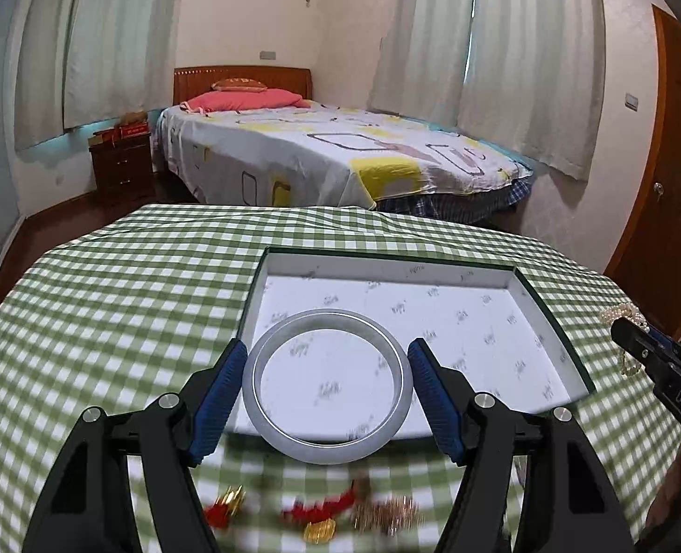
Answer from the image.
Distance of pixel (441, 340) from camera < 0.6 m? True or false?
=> True
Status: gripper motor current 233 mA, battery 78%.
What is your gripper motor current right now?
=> It's 233 mA.
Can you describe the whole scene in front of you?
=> My gripper is holding a pale ring-shaped bangle above a surface covered with a checked cloth, with a shallow white-lined box behind it. Small red and gold ornaments lie nearby on the cloth. In the background is a bedroom with a bed, a nightstand, light curtains and a wooden door.
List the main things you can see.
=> Bangle, gripper, shallow box, checked cloth, bed, pillows, nightstand, curtains, door.
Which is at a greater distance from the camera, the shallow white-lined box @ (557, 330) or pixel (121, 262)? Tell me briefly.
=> Pixel (121, 262) sits farther back.
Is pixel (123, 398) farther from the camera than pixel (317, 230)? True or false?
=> False
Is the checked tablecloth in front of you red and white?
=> No, it's green and white.
